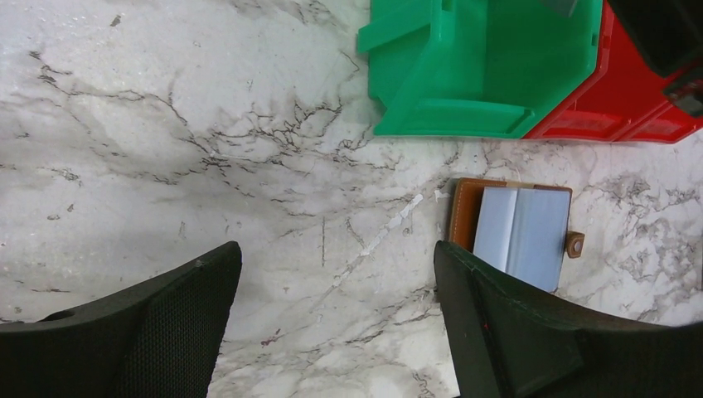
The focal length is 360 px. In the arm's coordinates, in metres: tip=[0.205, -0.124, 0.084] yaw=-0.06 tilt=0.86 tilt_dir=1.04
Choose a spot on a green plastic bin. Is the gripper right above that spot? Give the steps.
Green plastic bin: pixel (479, 62)
Spot straight below the gripper: (281, 218)
Error right in the image ≈ 0.149 m
Error up in the image ≈ 0.105 m
Image right, in the arm's axes = (cos(yaw), sin(yaw)) = (cos(-0.06), sin(-0.06)) = (0.998, -0.060)
Image up, in the arm's axes = (-sin(yaw), cos(yaw)) = (0.060, 0.998)
Move = error right · image right + error up · image up = 0.149 · (0.998, -0.060) + 0.105 · (0.060, 0.998) = (0.155, 0.096) m
Target = tip + move = (0.205, -0.124) + (0.155, 0.096) = (0.360, -0.028) m
Length of the move = √(0.155² + 0.096²) = 0.182 m
Lined up (within 0.02 m)? 0.182 ≥ 0.02, so no
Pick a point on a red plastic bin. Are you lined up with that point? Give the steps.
Red plastic bin: pixel (618, 109)
Spot straight below the gripper: (281, 218)
Error right in the image ≈ 0.270 m
Error up in the image ≈ 0.074 m
Image right, in the arm's axes = (cos(yaw), sin(yaw)) = (cos(-0.06), sin(-0.06)) = (0.998, -0.060)
Image up, in the arm's axes = (-sin(yaw), cos(yaw)) = (0.060, 0.998)
Move = error right · image right + error up · image up = 0.270 · (0.998, -0.060) + 0.074 · (0.060, 0.998) = (0.274, 0.058) m
Target = tip + move = (0.205, -0.124) + (0.274, 0.058) = (0.479, -0.066) m
Length of the move = √(0.274² + 0.058²) = 0.280 m
Lined up (within 0.02 m)? 0.280 ≥ 0.02, so no
